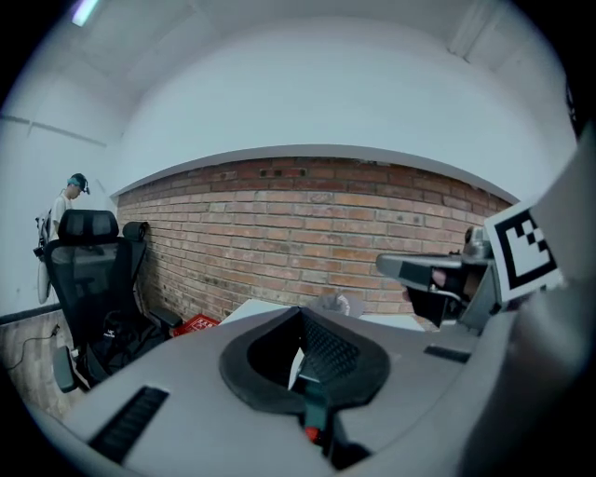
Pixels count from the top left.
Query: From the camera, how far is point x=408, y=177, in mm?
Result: Roughly 517 mm from the viewpoint.
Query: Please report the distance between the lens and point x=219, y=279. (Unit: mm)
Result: It's roughly 715 mm from the lens.
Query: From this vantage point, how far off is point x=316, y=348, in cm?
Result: 8.3 cm from the camera.
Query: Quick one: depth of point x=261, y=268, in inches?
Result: I'd say 26.0 in.
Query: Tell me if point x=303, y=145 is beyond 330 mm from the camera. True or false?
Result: True.
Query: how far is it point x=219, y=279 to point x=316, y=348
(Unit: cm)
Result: My estimate is 79.2 cm.
